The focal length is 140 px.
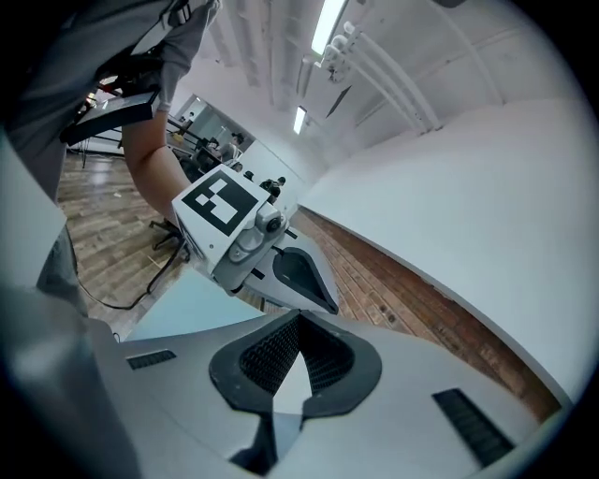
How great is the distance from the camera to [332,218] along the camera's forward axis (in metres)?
1.47

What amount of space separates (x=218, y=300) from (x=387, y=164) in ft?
5.78

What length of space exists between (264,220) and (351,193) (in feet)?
5.22

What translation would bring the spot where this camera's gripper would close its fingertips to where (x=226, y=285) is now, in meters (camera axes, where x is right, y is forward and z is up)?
(-0.062, 0.015, 0.012)

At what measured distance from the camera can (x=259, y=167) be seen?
145.53 inches

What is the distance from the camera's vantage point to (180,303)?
0.38 metres

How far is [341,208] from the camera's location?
1.47 m

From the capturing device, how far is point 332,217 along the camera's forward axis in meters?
1.48

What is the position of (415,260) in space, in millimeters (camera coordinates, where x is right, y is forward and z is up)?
(474, 487, -74)

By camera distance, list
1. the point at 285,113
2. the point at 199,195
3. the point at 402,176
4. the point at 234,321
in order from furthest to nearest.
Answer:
the point at 285,113, the point at 402,176, the point at 234,321, the point at 199,195

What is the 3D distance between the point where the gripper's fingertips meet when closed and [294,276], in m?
0.07

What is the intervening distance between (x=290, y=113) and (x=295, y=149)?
95.6 centimetres

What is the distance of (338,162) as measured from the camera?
3.31 m

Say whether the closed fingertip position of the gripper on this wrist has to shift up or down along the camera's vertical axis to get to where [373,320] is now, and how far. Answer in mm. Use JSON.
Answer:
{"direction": "down", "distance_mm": 332}

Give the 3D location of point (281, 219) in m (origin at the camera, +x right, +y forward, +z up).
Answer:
(-0.020, 0.150, 0.025)

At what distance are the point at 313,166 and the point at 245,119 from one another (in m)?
2.27

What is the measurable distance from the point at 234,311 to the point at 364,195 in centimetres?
132.3

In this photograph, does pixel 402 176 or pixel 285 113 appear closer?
pixel 402 176

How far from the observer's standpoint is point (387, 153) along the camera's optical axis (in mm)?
1340

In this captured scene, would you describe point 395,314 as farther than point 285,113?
No

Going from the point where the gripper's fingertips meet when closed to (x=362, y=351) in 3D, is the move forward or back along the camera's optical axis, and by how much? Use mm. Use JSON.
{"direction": "back", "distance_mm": 56}

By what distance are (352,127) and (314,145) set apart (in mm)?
1674

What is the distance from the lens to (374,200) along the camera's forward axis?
101.1 centimetres

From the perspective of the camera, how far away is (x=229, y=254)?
0.421 ft

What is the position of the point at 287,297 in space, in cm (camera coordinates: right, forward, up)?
(-1.3, 13.8, -5.7)

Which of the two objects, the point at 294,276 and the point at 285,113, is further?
the point at 285,113

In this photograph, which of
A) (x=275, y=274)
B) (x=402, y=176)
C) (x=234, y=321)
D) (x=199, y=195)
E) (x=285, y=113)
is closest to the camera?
(x=199, y=195)
